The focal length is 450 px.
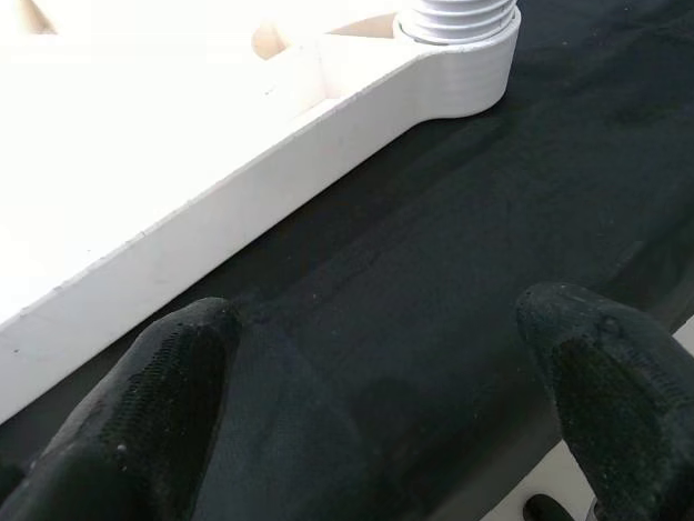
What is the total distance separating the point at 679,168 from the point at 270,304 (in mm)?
206

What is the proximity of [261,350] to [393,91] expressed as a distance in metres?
0.135

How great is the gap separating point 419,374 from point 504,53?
0.163m

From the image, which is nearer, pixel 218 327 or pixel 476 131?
pixel 218 327

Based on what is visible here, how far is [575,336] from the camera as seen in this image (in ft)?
0.254

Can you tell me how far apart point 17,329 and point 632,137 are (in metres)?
0.293

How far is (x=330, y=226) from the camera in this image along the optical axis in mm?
222

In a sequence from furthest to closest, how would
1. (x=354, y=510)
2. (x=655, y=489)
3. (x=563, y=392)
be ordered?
(x=354, y=510)
(x=563, y=392)
(x=655, y=489)

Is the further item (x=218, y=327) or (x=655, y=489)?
(x=218, y=327)

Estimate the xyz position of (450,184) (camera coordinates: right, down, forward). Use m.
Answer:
(0.052, -0.038, 0.226)

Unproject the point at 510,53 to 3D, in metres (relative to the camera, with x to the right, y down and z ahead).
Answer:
(0.083, -0.105, 0.226)

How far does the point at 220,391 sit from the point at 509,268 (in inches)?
5.78

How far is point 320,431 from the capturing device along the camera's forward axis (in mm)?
167

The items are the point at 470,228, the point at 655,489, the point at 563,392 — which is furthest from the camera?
the point at 470,228

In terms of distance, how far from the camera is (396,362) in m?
0.178

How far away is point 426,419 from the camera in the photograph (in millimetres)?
167

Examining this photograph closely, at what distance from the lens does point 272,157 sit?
19.9cm

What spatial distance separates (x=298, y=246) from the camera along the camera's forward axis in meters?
0.217

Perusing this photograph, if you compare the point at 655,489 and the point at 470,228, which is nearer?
the point at 655,489

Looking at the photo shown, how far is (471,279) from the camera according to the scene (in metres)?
0.194

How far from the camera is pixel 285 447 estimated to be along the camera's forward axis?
166mm

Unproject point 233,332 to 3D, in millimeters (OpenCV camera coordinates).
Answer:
(-23, 15, 93)

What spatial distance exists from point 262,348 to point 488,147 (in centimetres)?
15.5
